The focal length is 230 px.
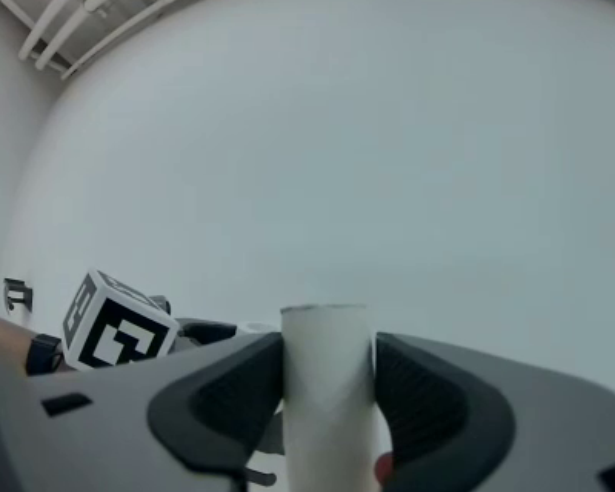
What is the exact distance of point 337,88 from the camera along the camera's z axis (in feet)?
1.205

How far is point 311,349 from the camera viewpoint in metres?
0.099

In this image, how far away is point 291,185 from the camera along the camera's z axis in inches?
14.01

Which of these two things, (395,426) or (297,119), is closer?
(395,426)

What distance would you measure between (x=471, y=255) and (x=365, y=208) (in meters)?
0.162

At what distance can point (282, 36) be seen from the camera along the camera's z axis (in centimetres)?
44.5

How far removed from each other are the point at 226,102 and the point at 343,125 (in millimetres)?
279

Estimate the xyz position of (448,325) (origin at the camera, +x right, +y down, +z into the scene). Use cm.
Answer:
(17.8, 10.7, 26.2)

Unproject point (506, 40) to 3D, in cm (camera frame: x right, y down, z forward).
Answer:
(44.0, -44.9, 28.2)

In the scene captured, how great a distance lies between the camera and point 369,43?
1.213 feet

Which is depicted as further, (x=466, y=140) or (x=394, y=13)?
(x=394, y=13)

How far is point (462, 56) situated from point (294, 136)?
1.261 ft

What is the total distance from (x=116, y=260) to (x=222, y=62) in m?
0.552

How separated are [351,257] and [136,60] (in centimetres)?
117.4

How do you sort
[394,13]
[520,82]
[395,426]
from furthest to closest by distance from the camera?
[394,13], [520,82], [395,426]

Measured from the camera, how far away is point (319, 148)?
0.354 meters

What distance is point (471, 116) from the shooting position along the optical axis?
29.0cm

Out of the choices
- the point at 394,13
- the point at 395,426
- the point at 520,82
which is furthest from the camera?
the point at 394,13

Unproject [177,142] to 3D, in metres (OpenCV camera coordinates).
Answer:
(-0.297, -0.225, 0.455)

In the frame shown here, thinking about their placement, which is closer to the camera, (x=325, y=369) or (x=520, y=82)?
(x=325, y=369)

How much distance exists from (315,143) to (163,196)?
1.077ft

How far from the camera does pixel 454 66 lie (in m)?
0.310

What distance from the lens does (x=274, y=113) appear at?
1.293ft
